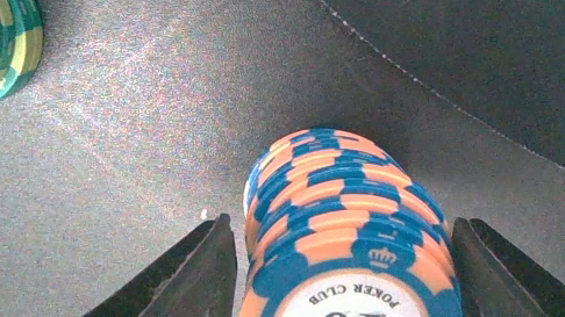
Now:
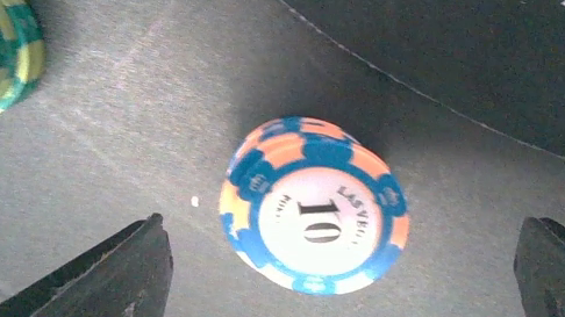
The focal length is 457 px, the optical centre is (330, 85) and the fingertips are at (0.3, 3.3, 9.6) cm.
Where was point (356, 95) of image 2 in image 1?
[392, 109]
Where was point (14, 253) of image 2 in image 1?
out of view
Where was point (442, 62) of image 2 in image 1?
[489, 79]
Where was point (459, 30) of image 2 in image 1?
[511, 47]
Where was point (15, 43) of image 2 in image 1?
[13, 29]
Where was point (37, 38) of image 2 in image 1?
[37, 25]
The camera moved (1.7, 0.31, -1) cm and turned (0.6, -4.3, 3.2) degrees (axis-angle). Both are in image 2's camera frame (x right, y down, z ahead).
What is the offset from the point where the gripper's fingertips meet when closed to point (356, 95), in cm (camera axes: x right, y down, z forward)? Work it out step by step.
Same point in image 1: (392, 109)
Lens distortion: small
Without the rotation = (392, 109) rotated by (-0.6, 4.3, -3.2) degrees = (429, 110)
Parallax in x = 429 - 356 = 73 px
Pixels from centre = 429 - 330 = 99 px
Depth = (focal length * move right - pixels from centre * move ahead) / parallax = (457 * 1.7 - 99 * (-1)) / 73 = (776.9 - (-99)) / 73 = 875.9 / 73 = 12.0 cm
Right of the camera = (x - centre x) * depth / focal length = (356 - 330) * 12.0 / 457 = 0.7 cm
Down from the camera = (y - centre y) * depth / focal length = (95 - 85) * 12.0 / 457 = 0.3 cm
Offset = (right, down, depth) - fingertips = (0.7, 0.3, 12.0) - (0.3, 3.3, 9.6) = (0.4, -3.0, 2.4) cm
Would closing now pinch that exact spot? no
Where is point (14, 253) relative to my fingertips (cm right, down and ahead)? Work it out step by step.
Same point in image 1: out of view, so can't triangulate
Depth ~ 13.9 cm
Right of the camera ~ -9.8 cm
Down from the camera ~ 5.2 cm
Offset = (right, down, depth) - fingertips = (-9.8, 5.2, 13.9) - (0.3, 3.3, 9.6) = (-10.1, 1.9, 4.3) cm
Would closing now pinch that exact spot? no
